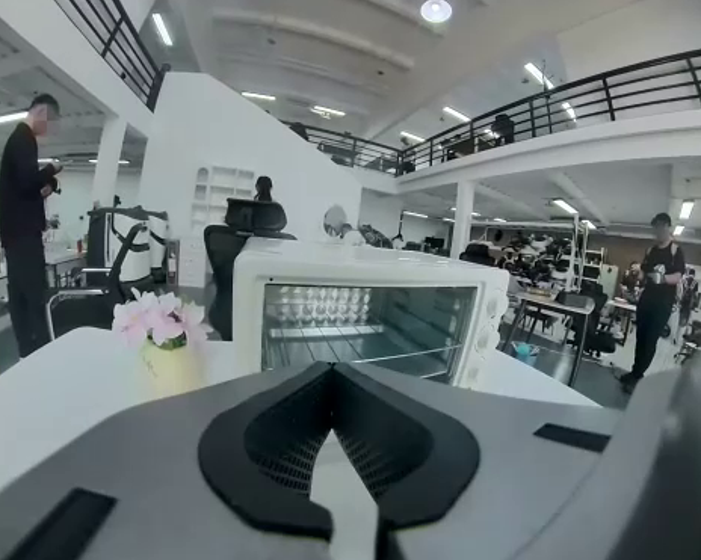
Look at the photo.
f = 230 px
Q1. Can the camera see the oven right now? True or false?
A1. True

